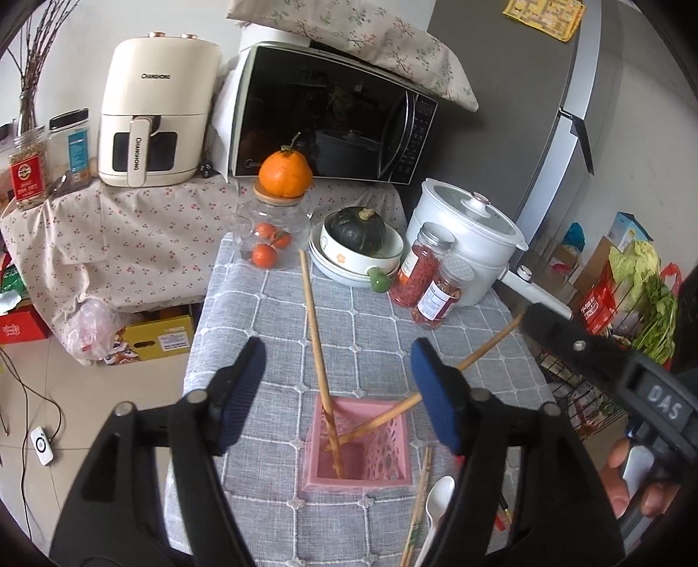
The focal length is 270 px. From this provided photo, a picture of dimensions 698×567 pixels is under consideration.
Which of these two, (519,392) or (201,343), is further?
(519,392)

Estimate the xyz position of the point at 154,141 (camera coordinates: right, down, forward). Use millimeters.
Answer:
(-316, -230, 341)

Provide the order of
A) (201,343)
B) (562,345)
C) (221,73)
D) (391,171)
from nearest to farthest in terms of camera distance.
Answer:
(562,345), (201,343), (221,73), (391,171)

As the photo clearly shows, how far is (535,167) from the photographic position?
0.499m

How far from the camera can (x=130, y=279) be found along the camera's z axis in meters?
0.430

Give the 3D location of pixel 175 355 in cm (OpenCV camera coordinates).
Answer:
(-40.9, 20.4, 56.6)

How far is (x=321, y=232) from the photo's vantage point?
45.6cm

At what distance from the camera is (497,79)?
499 millimetres

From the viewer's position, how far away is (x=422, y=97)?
493 millimetres

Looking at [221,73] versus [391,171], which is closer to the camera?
[221,73]

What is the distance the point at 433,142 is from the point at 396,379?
734 mm

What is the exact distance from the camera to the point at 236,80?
34.4 centimetres

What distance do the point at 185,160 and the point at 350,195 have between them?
0.390 m

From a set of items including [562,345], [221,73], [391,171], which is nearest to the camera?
[562,345]

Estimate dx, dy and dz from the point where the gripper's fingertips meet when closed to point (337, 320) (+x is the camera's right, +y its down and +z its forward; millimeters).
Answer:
(0, 33, 265)

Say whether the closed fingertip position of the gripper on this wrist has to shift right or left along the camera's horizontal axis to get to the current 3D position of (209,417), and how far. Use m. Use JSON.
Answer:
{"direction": "left", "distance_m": 0.039}

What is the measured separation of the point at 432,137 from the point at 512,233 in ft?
1.589

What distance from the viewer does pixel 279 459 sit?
8.69 inches

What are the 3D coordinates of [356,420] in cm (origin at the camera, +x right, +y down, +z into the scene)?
(1.7, 13.1, 21.6)

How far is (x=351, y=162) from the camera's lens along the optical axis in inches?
21.40

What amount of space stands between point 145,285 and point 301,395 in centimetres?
40.8

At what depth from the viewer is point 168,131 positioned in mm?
350

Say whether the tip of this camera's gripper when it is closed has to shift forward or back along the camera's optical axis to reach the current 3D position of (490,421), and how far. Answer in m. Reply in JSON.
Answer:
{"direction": "back", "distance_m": 0.069}

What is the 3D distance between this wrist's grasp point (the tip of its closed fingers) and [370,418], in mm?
126

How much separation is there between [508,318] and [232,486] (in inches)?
23.52

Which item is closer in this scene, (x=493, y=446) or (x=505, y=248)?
(x=493, y=446)
